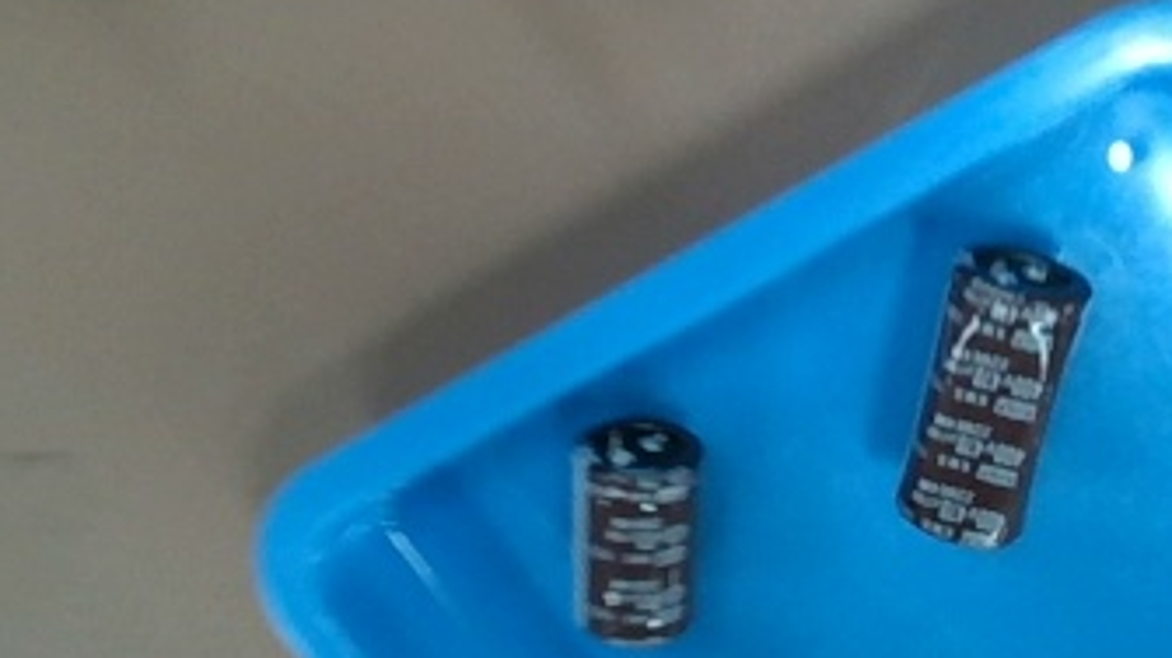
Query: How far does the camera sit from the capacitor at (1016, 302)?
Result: 28.3 cm
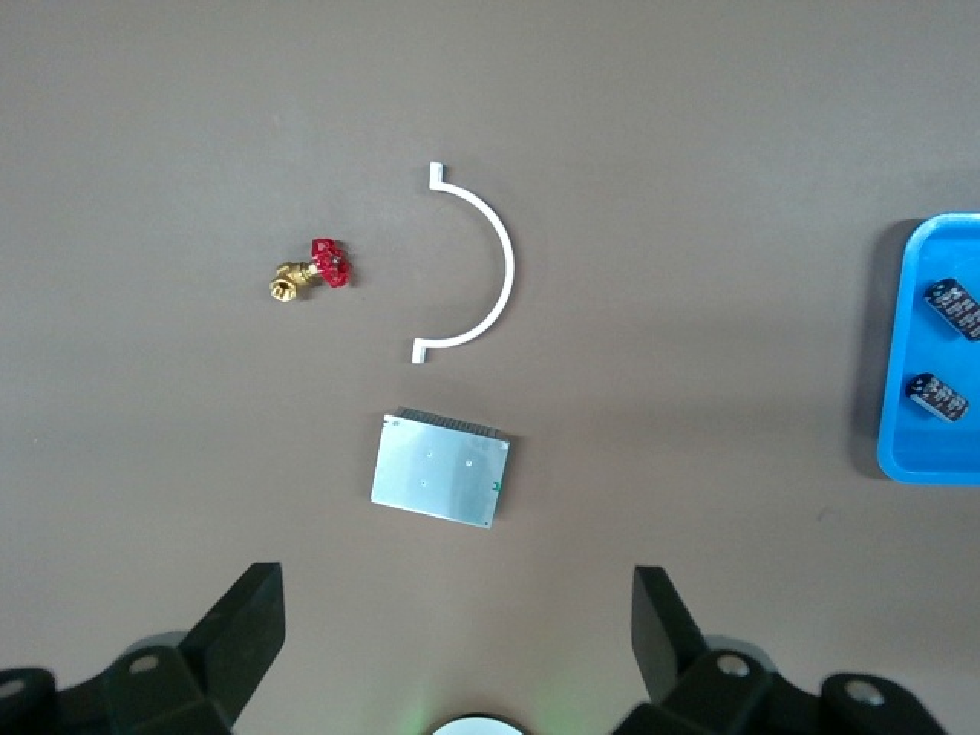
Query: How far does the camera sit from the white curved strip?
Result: 57.6 cm
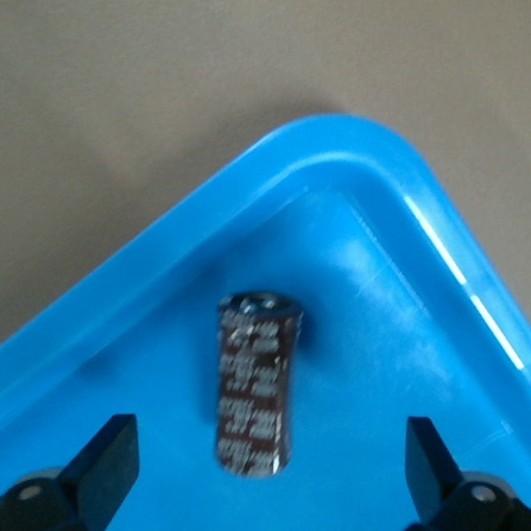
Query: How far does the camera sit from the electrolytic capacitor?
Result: 15.0 cm
